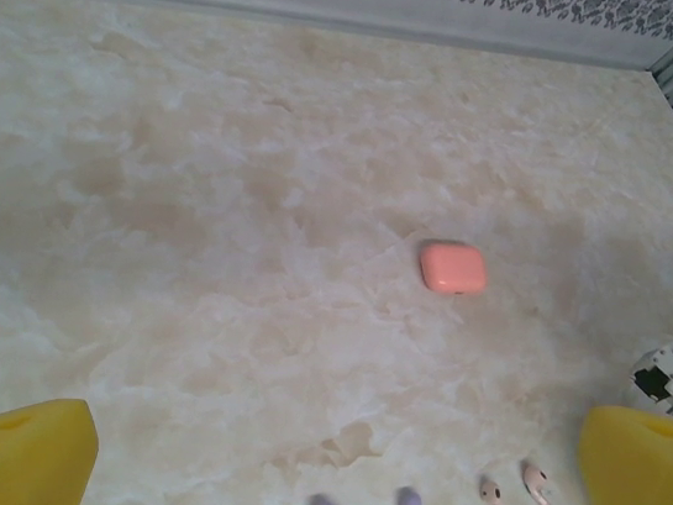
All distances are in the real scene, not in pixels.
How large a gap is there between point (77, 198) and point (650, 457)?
0.385 meters

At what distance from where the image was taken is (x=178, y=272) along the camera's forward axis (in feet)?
1.190

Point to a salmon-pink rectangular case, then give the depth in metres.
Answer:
[452,267], 0.419 metres

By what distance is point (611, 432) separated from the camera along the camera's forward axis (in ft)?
0.275

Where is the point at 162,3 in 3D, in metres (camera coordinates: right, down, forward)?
(-0.174, -0.249, 0.479)

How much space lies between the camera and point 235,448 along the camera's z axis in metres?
0.322

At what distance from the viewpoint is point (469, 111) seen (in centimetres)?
55.2

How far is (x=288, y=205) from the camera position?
41.9 centimetres

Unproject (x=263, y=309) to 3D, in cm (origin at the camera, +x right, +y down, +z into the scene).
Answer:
(-5.6, 4.3, 37.1)

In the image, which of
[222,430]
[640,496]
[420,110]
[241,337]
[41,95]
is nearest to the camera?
[640,496]

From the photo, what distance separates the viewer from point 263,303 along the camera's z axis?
373mm

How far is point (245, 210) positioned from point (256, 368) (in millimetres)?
131

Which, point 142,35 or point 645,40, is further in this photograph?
point 645,40

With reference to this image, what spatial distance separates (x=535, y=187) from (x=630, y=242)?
12.6 cm

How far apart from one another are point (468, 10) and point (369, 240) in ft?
1.186

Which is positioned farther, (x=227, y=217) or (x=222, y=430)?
(x=227, y=217)

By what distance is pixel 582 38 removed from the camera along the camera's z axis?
67.9 cm

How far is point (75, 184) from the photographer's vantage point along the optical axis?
0.367 m
